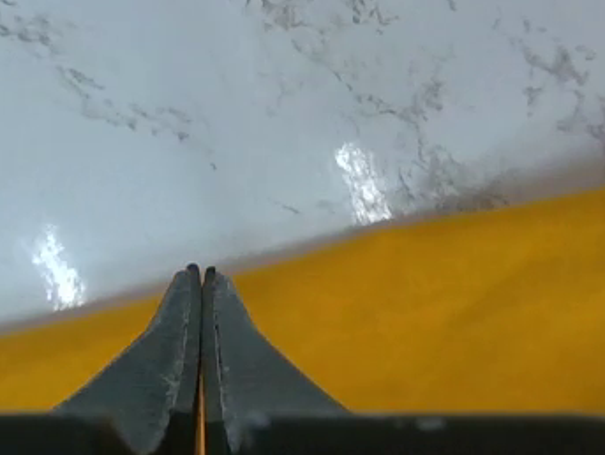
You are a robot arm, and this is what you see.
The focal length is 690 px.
Query: how far away is the spot at x=231, y=191 from the camera in this shot
Answer in centimeters. Leave out the unit.
Result: 19.6
Query: At what distance from the camera does the spot at x=156, y=0 appear in centimeters? Leave out the unit.
Result: 18.2
Query: Camera distance of the spot at x=284, y=194 in centimeters? Leave out the unit.
Result: 19.8
Query: Please tell me the depth of the spot at x=563, y=101 as seen from the camera. Answer in centimeters. Leave out the unit.
Result: 19.9
Query: I want to know how far the spot at x=425, y=62 is from the camera. Answer in centimeters. Leave out the unit.
Result: 19.3
